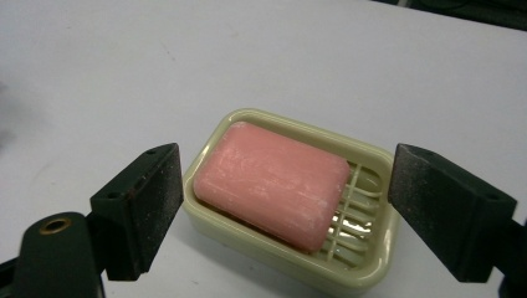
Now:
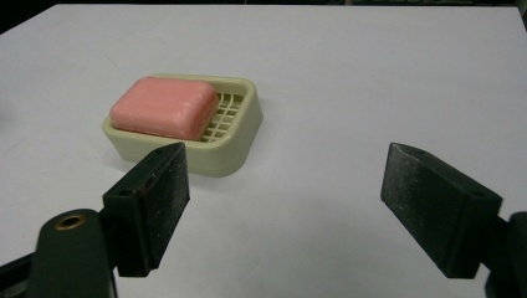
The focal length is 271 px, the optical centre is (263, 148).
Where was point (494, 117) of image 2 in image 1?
out of view
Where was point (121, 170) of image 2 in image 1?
[194, 248]
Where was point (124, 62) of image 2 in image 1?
[185, 57]
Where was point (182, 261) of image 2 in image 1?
out of view
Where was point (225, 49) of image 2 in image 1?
[322, 64]
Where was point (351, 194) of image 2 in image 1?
out of view
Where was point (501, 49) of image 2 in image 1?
out of view
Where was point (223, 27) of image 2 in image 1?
[314, 27]
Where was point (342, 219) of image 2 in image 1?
out of view
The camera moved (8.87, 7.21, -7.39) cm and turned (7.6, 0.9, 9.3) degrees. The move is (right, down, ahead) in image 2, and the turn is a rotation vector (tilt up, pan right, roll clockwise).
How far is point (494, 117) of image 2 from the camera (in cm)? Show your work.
Same point in image 1: out of view, so can't triangulate
Depth: about 21.2 cm
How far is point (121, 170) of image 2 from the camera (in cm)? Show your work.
Same point in image 1: (194, 248)
Lens distortion: small
Corrected for the turn = (194, 248) rotated by (-7.6, -0.9, -9.3) degrees = (206, 303)
Parallax in y = 303 - 170 = 133 px
Pixels from centre = 303 - 148 = 155 px
Depth = (focal length * move down - pixels from centre * move ahead) / parallax = (271 * 7.21 - 155 * (-7.39)) / 133 = (1953.91 - (-1145.45)) / 133 = 3099.36 / 133 = 23.3 cm
